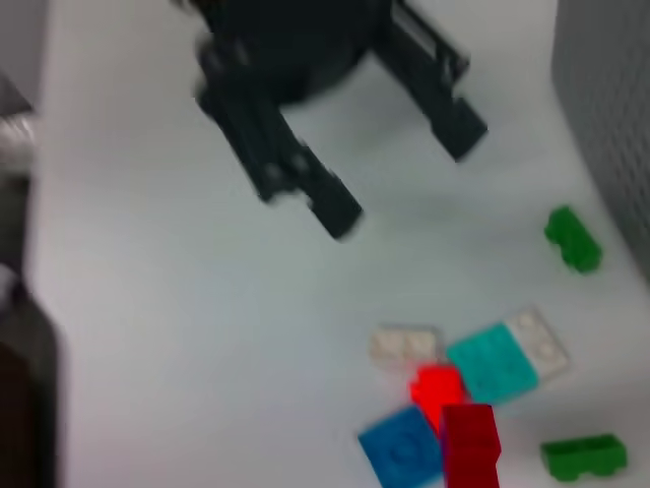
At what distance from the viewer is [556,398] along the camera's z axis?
0.268 metres

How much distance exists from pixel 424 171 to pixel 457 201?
0.027 m

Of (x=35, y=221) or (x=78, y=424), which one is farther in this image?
(x=35, y=221)

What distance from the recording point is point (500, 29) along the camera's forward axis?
0.376 metres

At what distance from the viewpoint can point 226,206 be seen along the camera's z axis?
34.7 cm

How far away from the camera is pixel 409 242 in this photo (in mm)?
316

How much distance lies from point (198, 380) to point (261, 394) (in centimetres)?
3.3

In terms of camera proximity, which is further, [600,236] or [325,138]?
[325,138]

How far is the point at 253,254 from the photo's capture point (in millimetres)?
329

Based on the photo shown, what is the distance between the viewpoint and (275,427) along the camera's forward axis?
0.283 metres

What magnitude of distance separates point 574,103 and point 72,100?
308 millimetres

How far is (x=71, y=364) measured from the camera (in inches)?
12.43

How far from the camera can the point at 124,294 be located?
33.0cm

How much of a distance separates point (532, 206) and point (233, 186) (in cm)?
16.4

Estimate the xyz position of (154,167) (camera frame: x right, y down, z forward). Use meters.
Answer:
(-0.105, -0.048, 0.369)

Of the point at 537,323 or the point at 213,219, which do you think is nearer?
the point at 537,323

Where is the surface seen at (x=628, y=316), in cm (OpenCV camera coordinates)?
(13.4, 3.1, 27.9)

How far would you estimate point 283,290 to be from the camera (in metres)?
0.316

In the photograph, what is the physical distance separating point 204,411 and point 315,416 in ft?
0.176

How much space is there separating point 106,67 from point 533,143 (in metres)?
0.281

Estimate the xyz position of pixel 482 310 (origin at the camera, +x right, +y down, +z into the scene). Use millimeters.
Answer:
(72, 30, 292)
